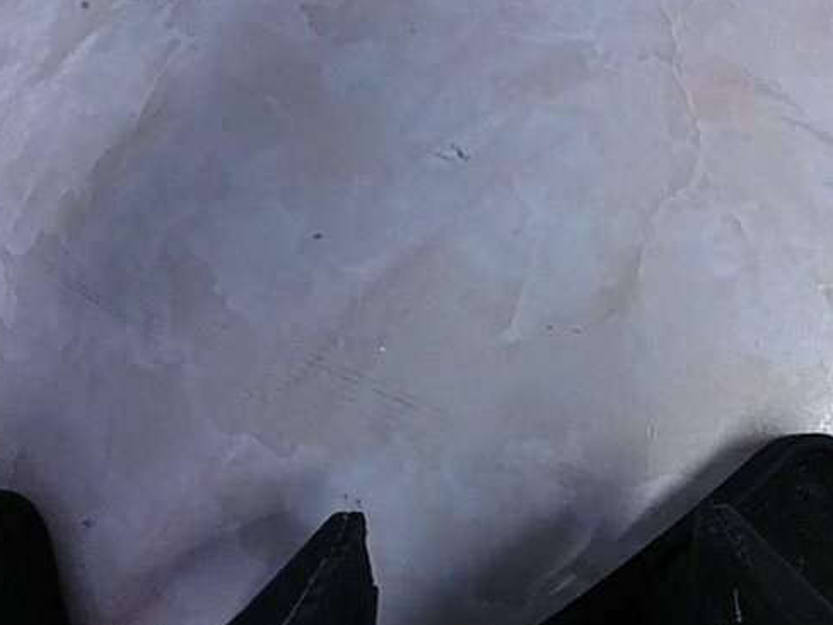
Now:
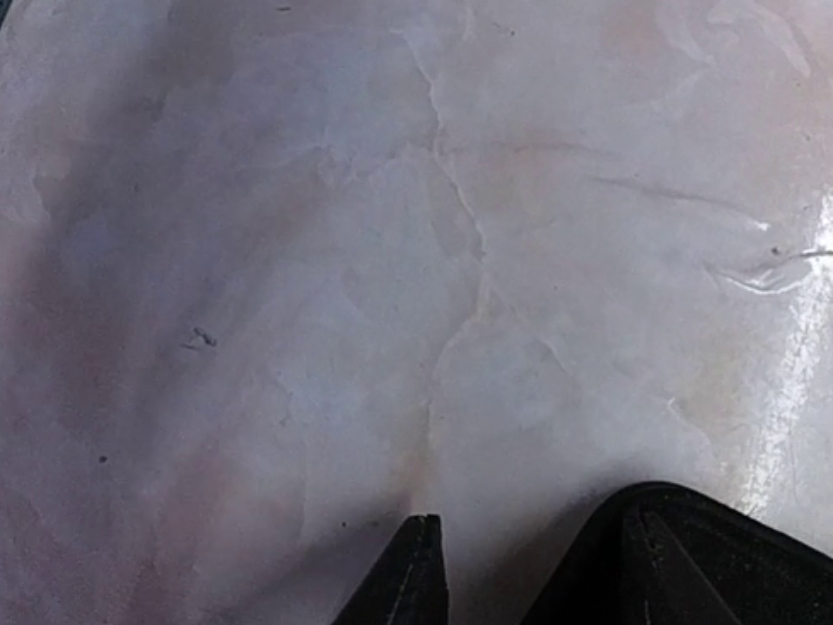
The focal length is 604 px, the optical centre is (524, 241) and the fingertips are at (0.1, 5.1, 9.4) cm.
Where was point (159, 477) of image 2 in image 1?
[376, 259]
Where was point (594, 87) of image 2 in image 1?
[787, 58]
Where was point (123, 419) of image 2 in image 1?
[354, 204]
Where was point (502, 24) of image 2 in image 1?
out of view
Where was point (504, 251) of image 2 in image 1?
[715, 147]
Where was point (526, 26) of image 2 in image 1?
[742, 5]
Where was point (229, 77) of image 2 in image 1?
out of view
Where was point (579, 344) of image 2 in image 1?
[761, 226]
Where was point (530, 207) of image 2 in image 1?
[737, 122]
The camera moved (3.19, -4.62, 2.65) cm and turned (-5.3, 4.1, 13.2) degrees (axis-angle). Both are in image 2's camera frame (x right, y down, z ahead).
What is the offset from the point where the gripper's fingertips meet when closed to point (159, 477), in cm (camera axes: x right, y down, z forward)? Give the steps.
Same point in image 1: (376, 259)
Lens distortion: too large to triangulate
Estimated depth ≈ 9.8 cm
Right of the camera ≈ -7.2 cm
Down from the camera ≈ 4.7 cm
Offset = (right, down, depth) - fingertips = (-7.2, 4.7, 9.8) - (0.1, 5.1, 9.4) = (-7.3, -0.4, 0.4) cm
Between the fingers? no
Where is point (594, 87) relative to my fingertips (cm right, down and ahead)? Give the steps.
Same point in image 1: (787, 58)
Lens distortion: too large to triangulate
Estimated depth ≈ 12.1 cm
Right of the camera = (x - centre x) · depth / focal length = (594 - 524) · 12.1 / 604 = 1.4 cm
Down from the camera = (y - centre y) · depth / focal length = (87 - 241) · 12.1 / 604 = -3.1 cm
Offset = (right, down, depth) - fingertips = (1.4, -3.1, 12.1) - (0.1, 5.1, 9.4) = (1.3, -8.2, 2.7) cm
Between the fingers? no
